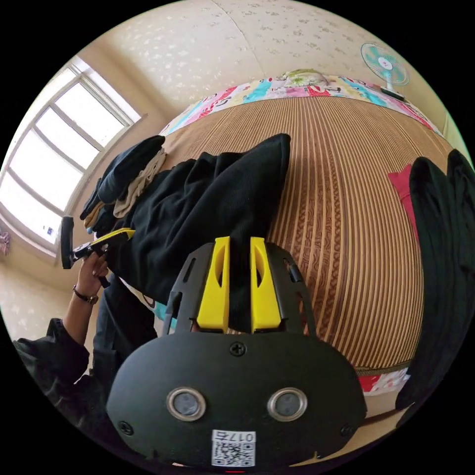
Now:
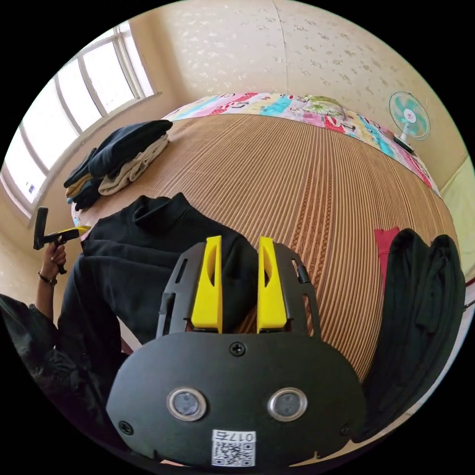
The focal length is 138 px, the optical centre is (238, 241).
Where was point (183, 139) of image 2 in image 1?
[178, 148]
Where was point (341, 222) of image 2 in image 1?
[349, 176]
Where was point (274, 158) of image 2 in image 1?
[266, 136]
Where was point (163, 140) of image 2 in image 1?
[160, 154]
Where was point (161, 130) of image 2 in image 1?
[156, 146]
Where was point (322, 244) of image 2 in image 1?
[334, 201]
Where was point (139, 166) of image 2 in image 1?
[144, 183]
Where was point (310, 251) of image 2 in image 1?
[322, 210]
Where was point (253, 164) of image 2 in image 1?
[246, 147]
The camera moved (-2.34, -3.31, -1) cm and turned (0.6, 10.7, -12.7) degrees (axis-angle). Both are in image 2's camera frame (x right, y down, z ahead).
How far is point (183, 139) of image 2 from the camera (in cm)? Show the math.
Same point in image 1: (178, 148)
Lens distortion: too large to triangulate
Depth ≈ 45.7 cm
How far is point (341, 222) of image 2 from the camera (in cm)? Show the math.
Same point in image 1: (349, 176)
Lens distortion: too large to triangulate
Depth ≈ 22.3 cm
